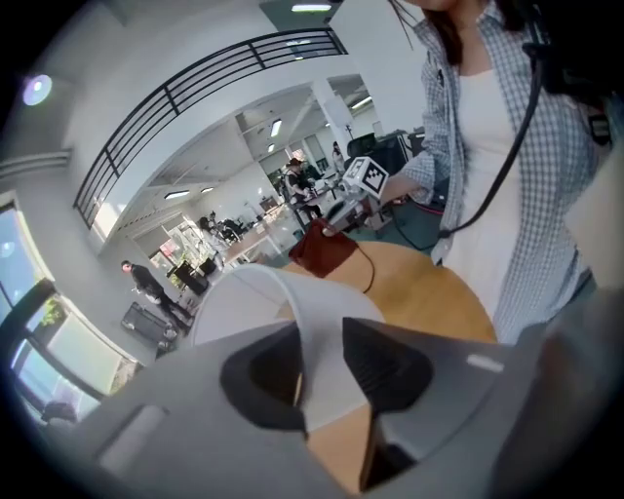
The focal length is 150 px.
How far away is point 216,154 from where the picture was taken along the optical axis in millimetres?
2749

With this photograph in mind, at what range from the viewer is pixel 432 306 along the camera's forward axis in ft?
1.089

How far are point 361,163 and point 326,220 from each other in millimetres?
153

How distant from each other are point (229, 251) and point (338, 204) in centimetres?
301.1

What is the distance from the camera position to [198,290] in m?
3.464

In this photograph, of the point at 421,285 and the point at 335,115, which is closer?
the point at 421,285

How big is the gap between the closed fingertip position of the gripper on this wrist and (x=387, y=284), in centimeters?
42.1

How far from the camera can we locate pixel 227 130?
2.025 meters

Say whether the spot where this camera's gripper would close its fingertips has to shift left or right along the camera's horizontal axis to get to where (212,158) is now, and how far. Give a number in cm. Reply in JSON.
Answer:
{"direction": "left", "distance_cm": 256.9}

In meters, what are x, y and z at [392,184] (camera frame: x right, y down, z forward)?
(0.197, -0.168, 0.343)

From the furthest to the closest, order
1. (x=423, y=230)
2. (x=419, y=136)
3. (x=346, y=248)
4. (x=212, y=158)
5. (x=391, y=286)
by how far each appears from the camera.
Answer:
(x=212, y=158)
(x=423, y=230)
(x=419, y=136)
(x=391, y=286)
(x=346, y=248)

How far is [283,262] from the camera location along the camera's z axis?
247.5cm

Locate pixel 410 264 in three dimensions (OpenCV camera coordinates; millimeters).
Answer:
(332, 57, 468)

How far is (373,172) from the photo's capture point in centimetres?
28.5

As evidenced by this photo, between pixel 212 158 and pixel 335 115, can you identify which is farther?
pixel 212 158

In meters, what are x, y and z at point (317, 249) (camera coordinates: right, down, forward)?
(0.000, 0.003, 0.332)

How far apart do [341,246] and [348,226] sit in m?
0.055

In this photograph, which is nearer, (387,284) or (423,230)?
(387,284)

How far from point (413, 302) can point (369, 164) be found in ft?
1.280

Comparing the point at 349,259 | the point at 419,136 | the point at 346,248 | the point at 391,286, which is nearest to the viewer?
the point at 346,248

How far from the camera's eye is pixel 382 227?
1898mm

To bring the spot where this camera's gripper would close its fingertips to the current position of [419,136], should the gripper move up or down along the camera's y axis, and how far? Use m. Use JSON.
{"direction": "up", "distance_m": 1.212}

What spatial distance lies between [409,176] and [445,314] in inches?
15.16

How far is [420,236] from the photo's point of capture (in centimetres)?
145.9

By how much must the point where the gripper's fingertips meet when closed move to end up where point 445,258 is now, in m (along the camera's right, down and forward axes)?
(0.396, -0.021, 0.267)

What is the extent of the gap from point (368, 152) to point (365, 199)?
52.41 inches

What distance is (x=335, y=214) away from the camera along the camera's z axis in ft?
1.069
